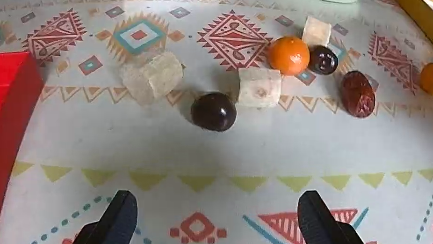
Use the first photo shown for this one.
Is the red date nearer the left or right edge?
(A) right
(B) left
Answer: A
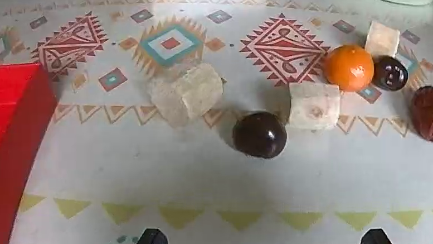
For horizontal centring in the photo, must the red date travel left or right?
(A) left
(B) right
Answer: A
